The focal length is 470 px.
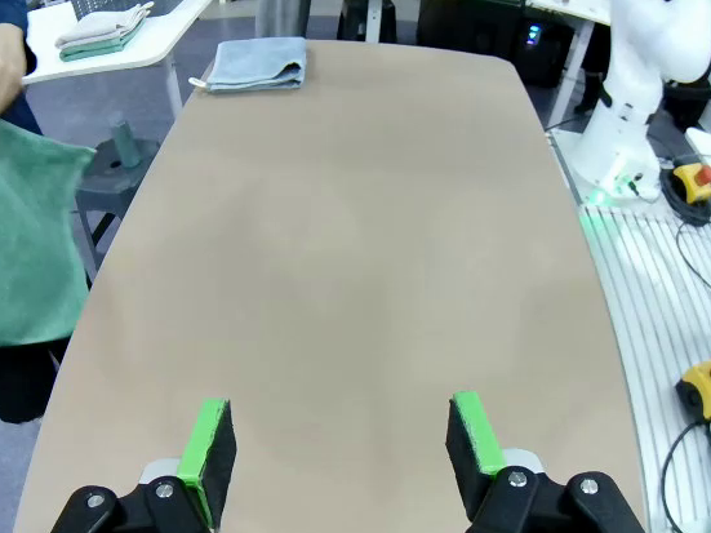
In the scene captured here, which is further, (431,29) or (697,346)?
(431,29)

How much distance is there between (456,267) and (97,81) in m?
2.89

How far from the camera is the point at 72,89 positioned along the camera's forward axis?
246.5 centimetres

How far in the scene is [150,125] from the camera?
217.8 cm

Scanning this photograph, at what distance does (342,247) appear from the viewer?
0.53m

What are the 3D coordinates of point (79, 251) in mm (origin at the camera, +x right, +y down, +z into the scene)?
(-1115, -73, 1673)

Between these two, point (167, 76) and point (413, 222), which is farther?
point (167, 76)

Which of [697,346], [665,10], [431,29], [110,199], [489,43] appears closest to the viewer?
[665,10]

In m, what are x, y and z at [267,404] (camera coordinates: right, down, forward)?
(-0.080, 0.125, 0.409)

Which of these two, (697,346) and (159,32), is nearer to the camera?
(697,346)

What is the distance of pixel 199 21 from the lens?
310.9cm

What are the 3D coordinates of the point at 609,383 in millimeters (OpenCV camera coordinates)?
(271, 121, 437)

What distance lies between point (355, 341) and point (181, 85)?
2.47 meters

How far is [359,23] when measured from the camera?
2.07 meters

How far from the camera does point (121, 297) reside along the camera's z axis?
1.548ft

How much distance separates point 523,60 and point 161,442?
2.74m

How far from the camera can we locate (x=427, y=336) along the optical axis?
46.6 cm

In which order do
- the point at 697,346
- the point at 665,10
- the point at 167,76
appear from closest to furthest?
the point at 665,10
the point at 697,346
the point at 167,76

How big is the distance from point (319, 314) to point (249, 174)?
0.24 m

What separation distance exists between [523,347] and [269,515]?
0.30 m

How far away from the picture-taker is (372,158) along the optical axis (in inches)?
25.15

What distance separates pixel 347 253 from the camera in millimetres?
528

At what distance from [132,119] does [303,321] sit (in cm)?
224.4
